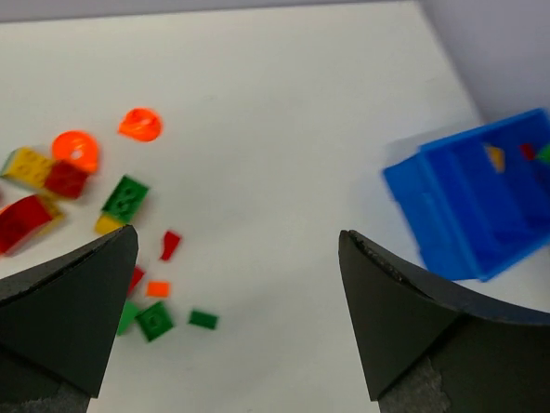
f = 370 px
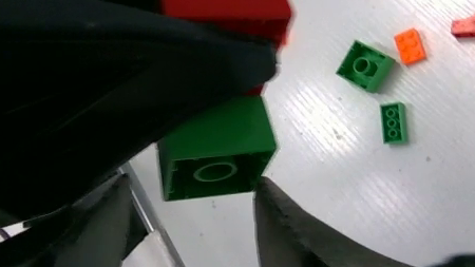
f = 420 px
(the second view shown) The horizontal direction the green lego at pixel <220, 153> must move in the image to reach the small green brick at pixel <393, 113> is right.
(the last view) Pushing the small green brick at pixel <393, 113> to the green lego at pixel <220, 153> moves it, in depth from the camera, closer
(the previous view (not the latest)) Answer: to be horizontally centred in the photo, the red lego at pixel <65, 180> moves right.
